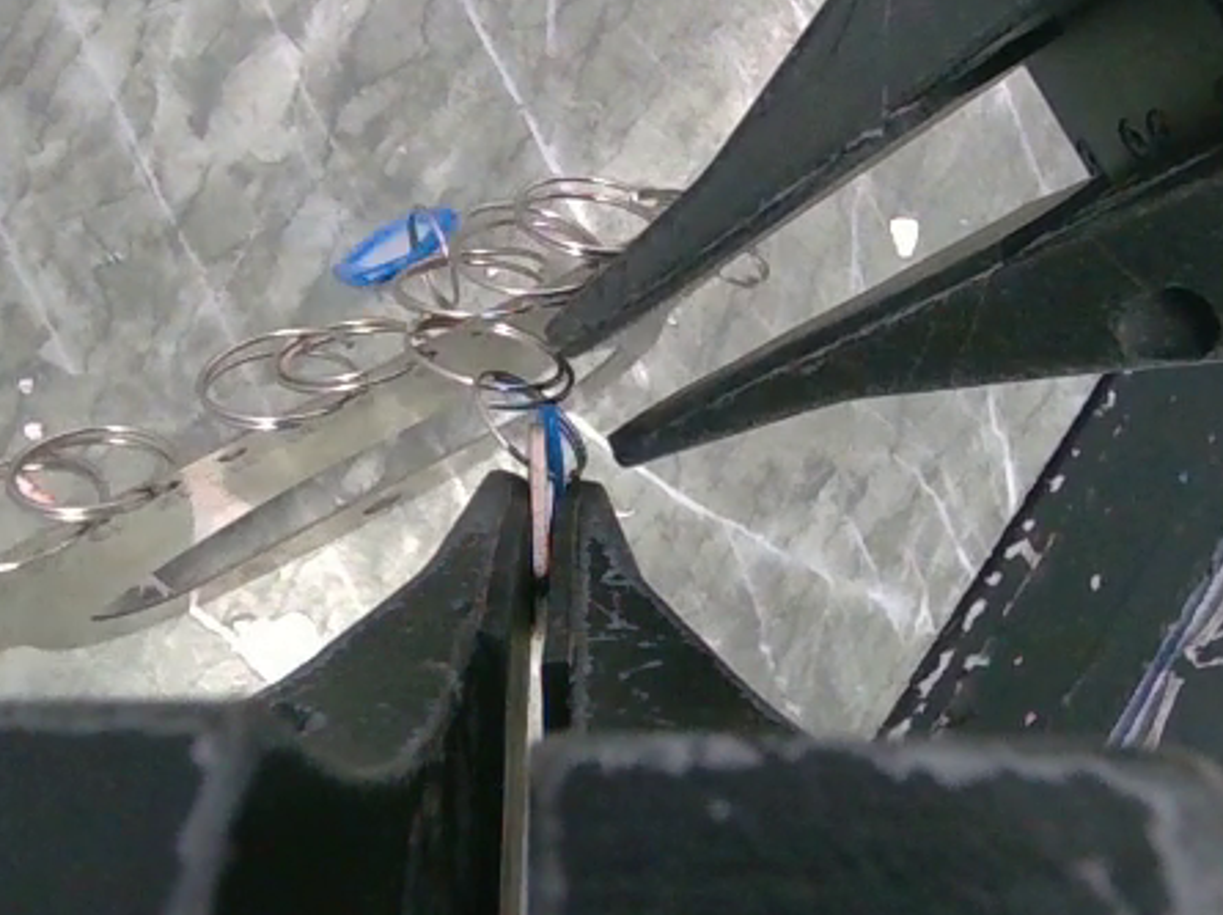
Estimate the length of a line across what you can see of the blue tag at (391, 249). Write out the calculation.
Real span ≈ 2.8 cm
Edges: (342, 279), (455, 212)
Apparent span = √((455 - 342)² + (279 - 212)²) = 131 px
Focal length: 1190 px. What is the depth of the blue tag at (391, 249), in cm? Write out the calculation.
Depth = focal length · real span / apparent span = 1190 · 2.8 / 131 = 25.4 cm
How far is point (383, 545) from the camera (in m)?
0.25
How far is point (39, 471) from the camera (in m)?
0.22
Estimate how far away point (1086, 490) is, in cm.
31.8
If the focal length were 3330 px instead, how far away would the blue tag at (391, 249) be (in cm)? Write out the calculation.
Depth = focal length · real span / apparent span = 3330 · 2.8 / 131 = 71.2 cm
